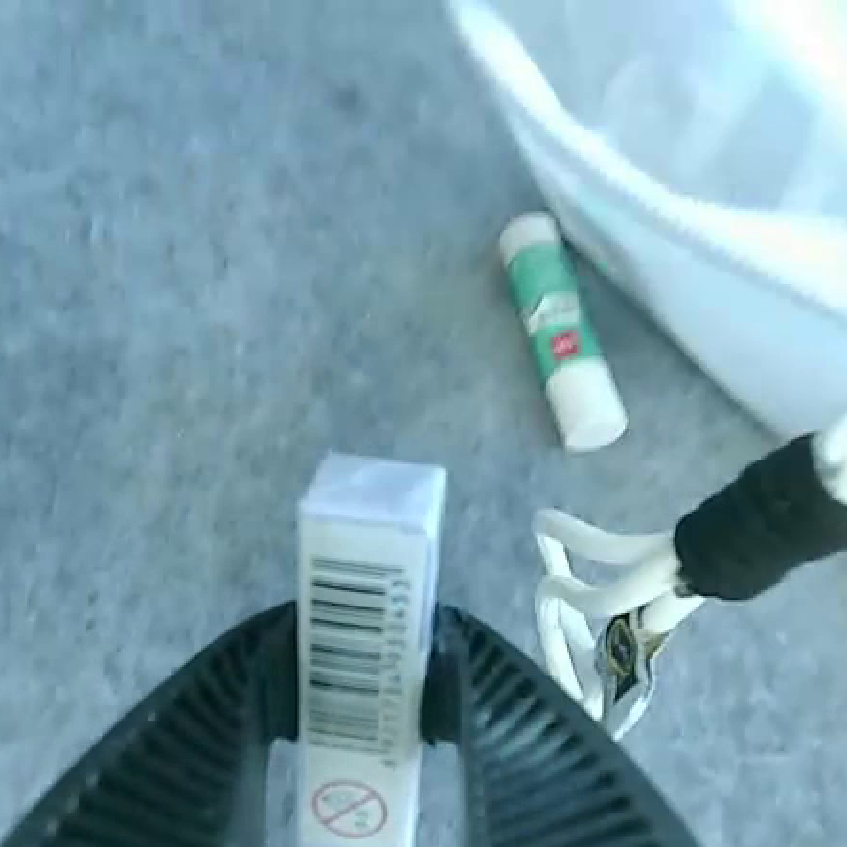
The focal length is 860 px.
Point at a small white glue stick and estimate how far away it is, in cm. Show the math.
Position in the image: (591, 416)
Edge pixels: (518, 217), (601, 445)
Span in the image = √((601 − 518)² + (445 − 217)²) = 243 px
True span ≈ 8.5 cm
Distance from the camera = focal length × true span / span in the image = 860 × 8.5 / 243 = 30.1 cm
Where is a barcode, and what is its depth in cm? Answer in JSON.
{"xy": [347, 593], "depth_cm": 11.1}
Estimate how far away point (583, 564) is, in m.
0.263
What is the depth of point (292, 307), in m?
0.281
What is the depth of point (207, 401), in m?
0.252
